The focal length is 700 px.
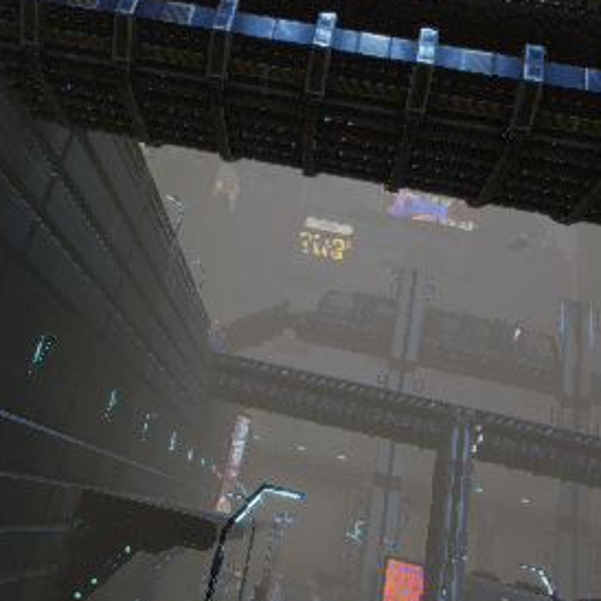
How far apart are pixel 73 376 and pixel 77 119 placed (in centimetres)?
801

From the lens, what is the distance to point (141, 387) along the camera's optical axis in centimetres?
2435

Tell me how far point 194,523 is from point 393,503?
41794 millimetres

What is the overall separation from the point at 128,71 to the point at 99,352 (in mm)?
10983

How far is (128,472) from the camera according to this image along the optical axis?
24376 millimetres

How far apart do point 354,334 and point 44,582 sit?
46835 mm

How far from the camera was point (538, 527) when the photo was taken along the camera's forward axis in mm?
84619

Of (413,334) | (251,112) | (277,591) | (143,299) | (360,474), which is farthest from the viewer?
(360,474)

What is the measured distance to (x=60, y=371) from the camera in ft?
53.4

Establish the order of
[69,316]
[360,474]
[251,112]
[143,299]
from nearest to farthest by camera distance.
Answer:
[251,112], [69,316], [143,299], [360,474]

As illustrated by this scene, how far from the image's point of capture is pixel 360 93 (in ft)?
29.0

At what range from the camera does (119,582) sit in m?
28.1

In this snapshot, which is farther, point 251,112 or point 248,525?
point 248,525

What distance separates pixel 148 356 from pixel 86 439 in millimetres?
3759

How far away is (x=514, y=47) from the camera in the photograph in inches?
347

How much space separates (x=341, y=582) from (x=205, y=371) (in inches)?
1724

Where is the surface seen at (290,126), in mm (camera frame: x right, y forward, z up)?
(-145, 9611, 2487)

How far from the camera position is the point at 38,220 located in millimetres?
12566

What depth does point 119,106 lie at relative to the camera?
10.1 metres

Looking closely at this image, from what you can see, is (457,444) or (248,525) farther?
(248,525)

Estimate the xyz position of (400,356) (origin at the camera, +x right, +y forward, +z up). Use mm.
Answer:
(8254, 61937, -4021)

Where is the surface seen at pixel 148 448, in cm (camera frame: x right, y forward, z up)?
(-571, 2767, -514)

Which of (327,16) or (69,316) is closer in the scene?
(327,16)
